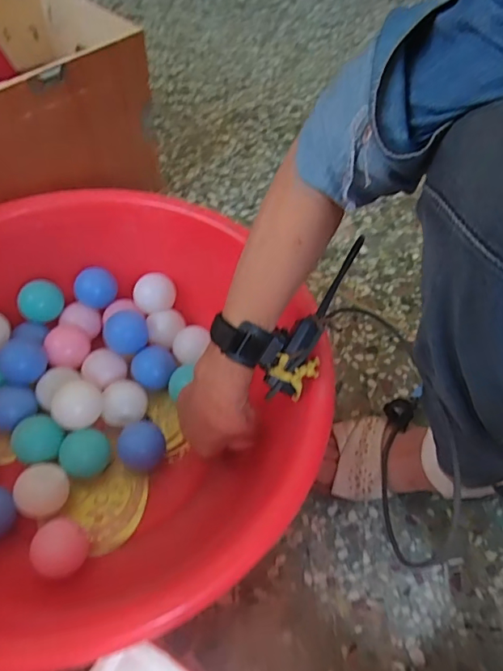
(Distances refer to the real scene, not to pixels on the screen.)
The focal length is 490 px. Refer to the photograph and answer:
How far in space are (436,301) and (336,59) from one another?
1167 millimetres

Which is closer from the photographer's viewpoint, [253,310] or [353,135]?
[353,135]

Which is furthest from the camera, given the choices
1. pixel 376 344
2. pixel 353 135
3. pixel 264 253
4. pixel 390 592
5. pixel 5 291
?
pixel 376 344

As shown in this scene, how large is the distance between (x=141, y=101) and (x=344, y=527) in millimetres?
635

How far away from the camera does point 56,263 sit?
629 mm

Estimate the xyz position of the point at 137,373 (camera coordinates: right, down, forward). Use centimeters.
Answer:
(-13.8, 4.6, 59.4)

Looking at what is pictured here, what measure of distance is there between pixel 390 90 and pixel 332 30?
4.329ft

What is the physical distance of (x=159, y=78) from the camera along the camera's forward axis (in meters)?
1.114

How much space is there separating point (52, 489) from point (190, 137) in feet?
2.414

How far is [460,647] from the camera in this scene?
1.535 feet

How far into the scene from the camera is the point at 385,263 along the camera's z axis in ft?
2.564

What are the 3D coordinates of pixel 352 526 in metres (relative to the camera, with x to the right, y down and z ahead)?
(0.110, 0.208, 0.531)

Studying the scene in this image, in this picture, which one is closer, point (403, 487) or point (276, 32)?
point (403, 487)

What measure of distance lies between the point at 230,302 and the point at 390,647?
1.181 feet

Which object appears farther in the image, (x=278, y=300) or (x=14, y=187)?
(x=14, y=187)

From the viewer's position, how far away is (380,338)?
69.1 centimetres

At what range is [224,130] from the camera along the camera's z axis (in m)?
0.998

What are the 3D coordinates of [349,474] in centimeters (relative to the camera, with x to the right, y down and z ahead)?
(10.4, 14.8, 51.9)

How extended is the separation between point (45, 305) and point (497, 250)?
1.793 feet

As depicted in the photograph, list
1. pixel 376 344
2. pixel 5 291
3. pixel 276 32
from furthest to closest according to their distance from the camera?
pixel 276 32 > pixel 376 344 > pixel 5 291

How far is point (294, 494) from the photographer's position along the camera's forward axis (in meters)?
0.398

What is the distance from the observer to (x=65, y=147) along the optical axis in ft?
2.125

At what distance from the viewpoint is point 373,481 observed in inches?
19.92
